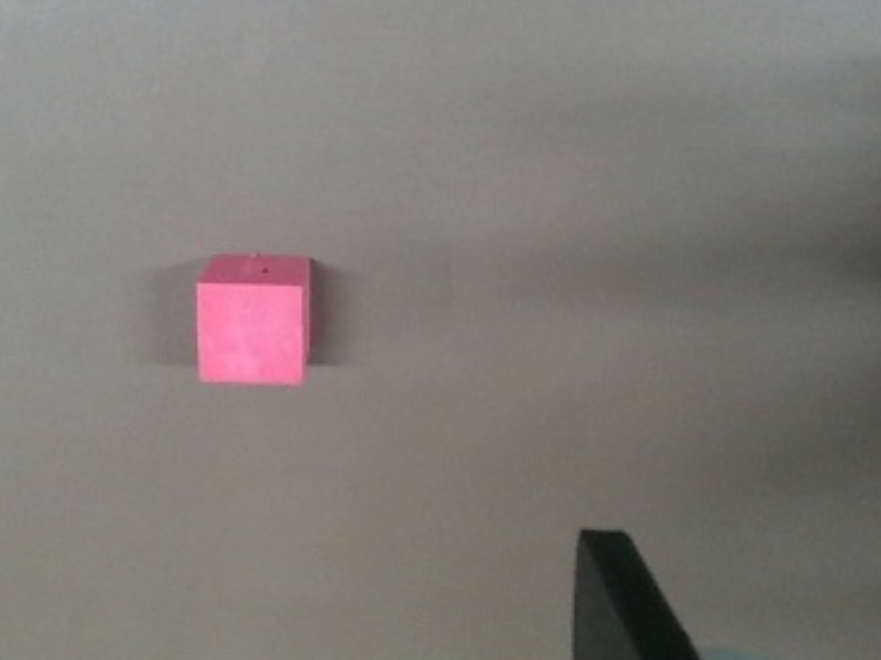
Query: To turn away from the pinkish-red cube @ 253,320, should the wrist camera pan left or right?
Options: right | left
Result: right
Query: Which vertical line of a 3x3 composition grid lies farther from the pinkish-red cube @ 253,320: right or left?
Options: left | right
Result: right
